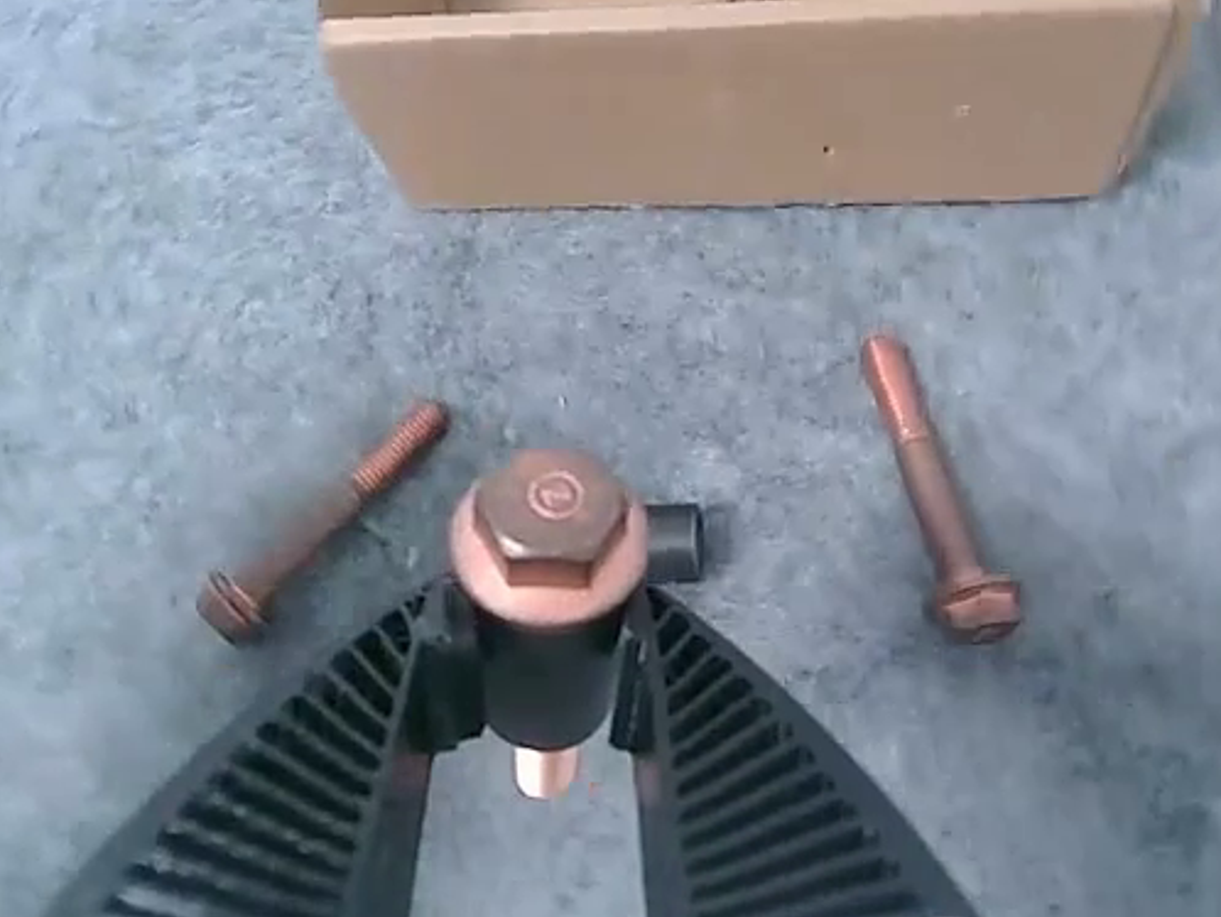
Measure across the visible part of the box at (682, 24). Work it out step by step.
Actual size: about 18.8 cm
Edges: (319, 24), (1195, 24)
Size in the image = 1195 - 319 = 876 px
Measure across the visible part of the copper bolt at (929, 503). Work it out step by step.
Actual size: about 7.3 cm
Edges: (861, 359), (995, 640)
Size in the image = sqrt((995 - 861)^2 + (640 - 359)^2) = 311 px
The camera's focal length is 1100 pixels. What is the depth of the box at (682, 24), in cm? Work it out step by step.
Distance from the camera = focal length * actual size / size in the image = 1100 * 18.8 / 876 = 23.6 cm
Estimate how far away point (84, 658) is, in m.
0.276
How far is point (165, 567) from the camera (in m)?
0.282
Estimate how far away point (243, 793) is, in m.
0.093
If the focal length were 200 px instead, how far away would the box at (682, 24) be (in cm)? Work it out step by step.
Distance from the camera = focal length * actual size / size in the image = 200 * 18.8 / 876 = 4.3 cm
